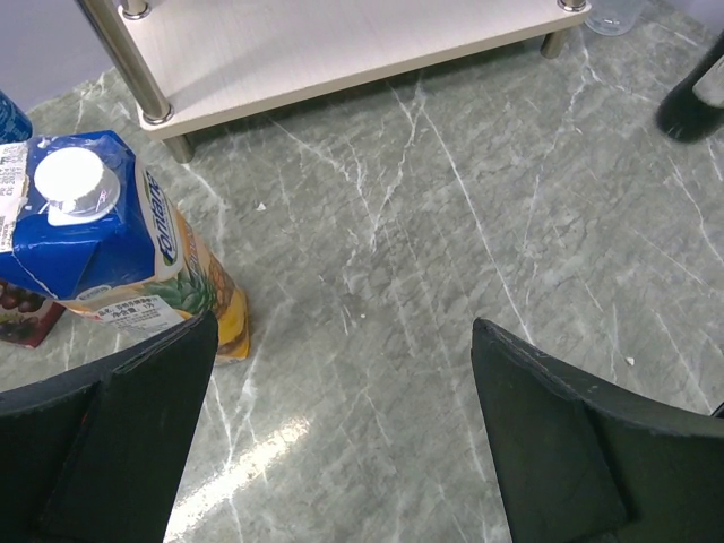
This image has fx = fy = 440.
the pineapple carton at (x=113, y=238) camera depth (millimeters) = 201
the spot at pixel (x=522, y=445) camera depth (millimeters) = 103
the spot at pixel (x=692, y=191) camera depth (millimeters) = 466
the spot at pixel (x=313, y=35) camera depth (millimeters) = 474
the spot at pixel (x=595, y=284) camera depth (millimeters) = 426
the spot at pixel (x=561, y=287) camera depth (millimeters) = 424
